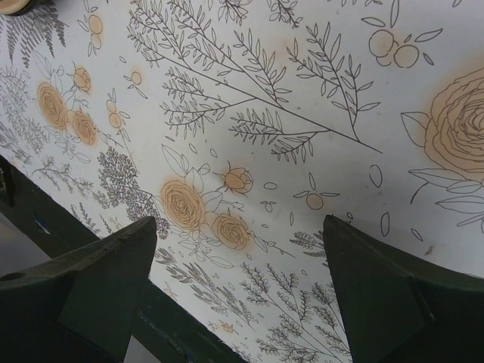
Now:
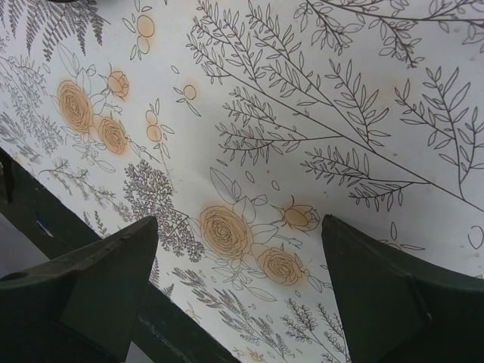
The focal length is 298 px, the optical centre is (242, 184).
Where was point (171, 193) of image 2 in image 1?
[135, 174]
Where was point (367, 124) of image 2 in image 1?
[272, 84]
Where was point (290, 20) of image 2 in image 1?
[199, 1]
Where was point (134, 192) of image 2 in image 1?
[107, 179]
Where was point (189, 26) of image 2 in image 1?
[127, 19]
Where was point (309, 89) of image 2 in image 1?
[224, 60]
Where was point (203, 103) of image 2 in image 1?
[148, 87]
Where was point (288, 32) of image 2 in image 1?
[200, 12]
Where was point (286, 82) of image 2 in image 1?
[205, 56]
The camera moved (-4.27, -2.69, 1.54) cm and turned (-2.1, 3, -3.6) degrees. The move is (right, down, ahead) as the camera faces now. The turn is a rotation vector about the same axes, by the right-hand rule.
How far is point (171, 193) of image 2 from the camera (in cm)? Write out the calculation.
Match in image 1: (135, 174)
Lens distortion: small
Corrected for the turn = (135, 174) rotated by (2.1, -3, 3.6) degrees = (118, 155)
Shift in x = 118 - 171 = -53 px
Pixels from centre = 118 - 242 = -124 px
Depth = (focal length * move right - pixels from centre * move ahead) / shift = (298 * (-4.27) - (-124) * 1.54) / (-53) = (-1272.46 - (-190.96)) / (-53) = -1081.5 / (-53) = 20.4 cm
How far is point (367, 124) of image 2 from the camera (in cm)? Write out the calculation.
Match in image 1: (272, 84)
Lens distortion: small
Corrected for the turn = (272, 84) rotated by (2.1, -3, 3.6) degrees = (263, 74)
Shift in x = 263 - 367 = -104 px
Pixels from centre = 263 - 242 = 21 px
Depth = (focal length * move right - pixels from centre * move ahead) / shift = (298 * (-4.27) - 21 * 1.54) / (-104) = (-1272.46 - 32.34) / (-104) = -1304.8 / (-104) = 12.5 cm
